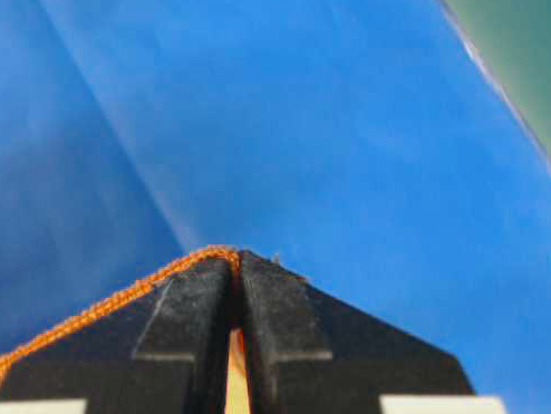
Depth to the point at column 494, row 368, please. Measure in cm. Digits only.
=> 31.8
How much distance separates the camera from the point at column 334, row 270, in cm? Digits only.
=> 32.3
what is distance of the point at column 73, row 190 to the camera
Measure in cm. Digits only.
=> 31.9
